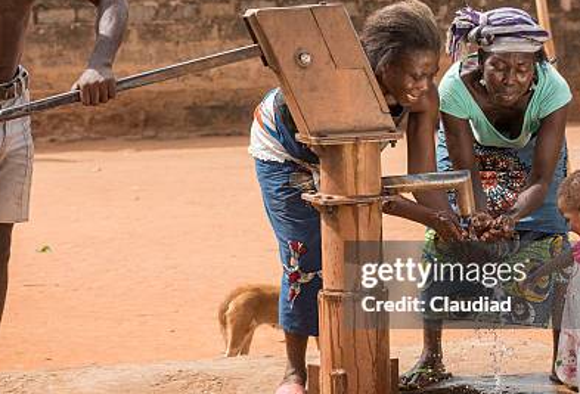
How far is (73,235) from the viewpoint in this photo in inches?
350

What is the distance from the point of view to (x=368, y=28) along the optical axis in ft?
12.9

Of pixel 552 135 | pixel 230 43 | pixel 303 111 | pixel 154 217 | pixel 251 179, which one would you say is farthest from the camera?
pixel 230 43

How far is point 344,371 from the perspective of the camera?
3.76 m

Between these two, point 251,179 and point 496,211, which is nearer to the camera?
point 496,211

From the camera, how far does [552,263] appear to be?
4455 millimetres

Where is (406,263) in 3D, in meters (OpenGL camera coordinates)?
(0.41, -0.23, -4.70)

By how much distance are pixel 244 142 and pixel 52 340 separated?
7.68 meters

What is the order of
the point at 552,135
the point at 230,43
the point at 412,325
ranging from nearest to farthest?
the point at 552,135
the point at 412,325
the point at 230,43

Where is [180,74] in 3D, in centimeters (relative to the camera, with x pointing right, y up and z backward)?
(-30, 33, -362)

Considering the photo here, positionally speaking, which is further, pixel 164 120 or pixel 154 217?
pixel 164 120

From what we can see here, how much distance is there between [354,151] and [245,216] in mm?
5800

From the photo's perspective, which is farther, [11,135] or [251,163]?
[251,163]

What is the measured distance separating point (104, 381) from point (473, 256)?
1312mm

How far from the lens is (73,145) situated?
45.8 ft

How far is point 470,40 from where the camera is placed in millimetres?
4453

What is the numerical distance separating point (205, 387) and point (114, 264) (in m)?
3.62

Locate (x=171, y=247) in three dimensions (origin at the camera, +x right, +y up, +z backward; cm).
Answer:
(-74, -31, -841)

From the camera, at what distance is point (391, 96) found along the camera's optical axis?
3.92m

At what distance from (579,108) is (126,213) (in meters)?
7.02

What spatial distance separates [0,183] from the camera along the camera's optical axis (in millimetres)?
3905

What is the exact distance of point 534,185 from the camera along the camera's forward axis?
437 centimetres

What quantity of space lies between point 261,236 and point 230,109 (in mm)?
5986
